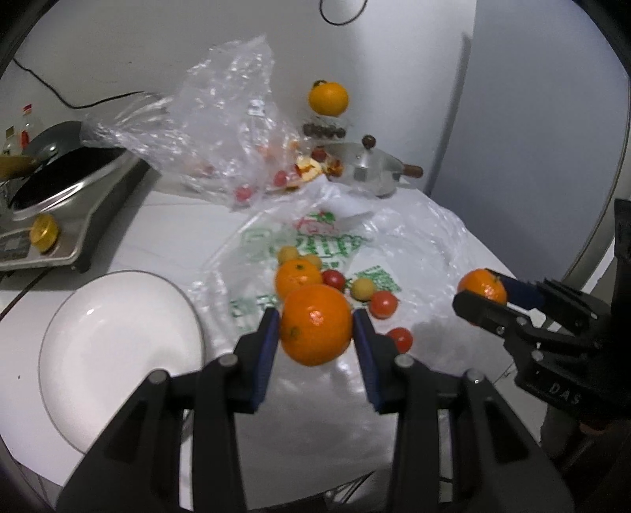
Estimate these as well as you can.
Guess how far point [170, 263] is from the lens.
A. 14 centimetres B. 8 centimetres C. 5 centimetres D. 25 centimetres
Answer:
D. 25 centimetres
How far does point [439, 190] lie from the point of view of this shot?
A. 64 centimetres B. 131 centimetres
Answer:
A. 64 centimetres
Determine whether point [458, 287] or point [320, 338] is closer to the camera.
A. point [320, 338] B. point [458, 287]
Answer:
A. point [320, 338]
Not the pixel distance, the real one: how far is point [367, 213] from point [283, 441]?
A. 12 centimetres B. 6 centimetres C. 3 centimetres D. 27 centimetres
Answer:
D. 27 centimetres
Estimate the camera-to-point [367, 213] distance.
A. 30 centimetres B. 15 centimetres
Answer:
A. 30 centimetres
